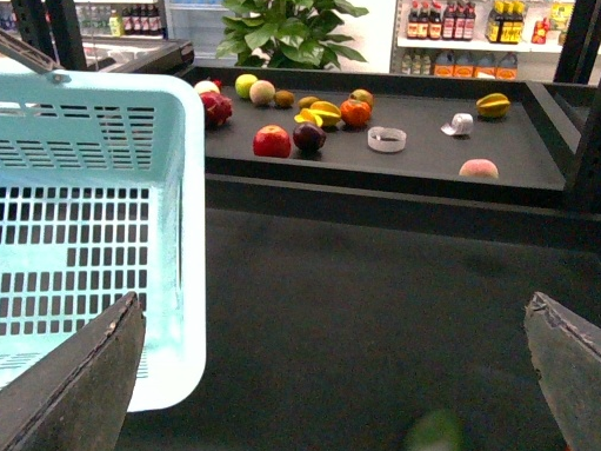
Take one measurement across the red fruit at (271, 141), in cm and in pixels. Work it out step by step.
Real size ~ 8.9 cm
Opposite edges: (253, 141), (289, 141)
Size in the image = 289 - 253 = 36 px
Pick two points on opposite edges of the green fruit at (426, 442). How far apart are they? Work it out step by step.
Real size ~ 6.0 cm
Opposite edges: (403, 442), (462, 442)
Size in the image = 462 - 403 = 59 px
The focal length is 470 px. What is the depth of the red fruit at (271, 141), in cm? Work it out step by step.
Depth = focal length * real size / size in the image = 470 * 8.9 / 36 = 116.2 cm
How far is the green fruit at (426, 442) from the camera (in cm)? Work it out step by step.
Depth = focal length * real size / size in the image = 470 * 6.0 / 59 = 47.8 cm
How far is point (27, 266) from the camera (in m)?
0.51
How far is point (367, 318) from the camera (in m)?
0.69
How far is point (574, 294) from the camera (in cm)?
72.9
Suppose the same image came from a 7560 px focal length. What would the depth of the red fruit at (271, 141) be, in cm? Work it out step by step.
Depth = focal length * real size / size in the image = 7560 * 8.9 / 36 = 1869.0 cm
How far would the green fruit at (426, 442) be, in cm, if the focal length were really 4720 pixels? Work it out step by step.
Depth = focal length * real size / size in the image = 4720 * 6.0 / 59 = 480.0 cm
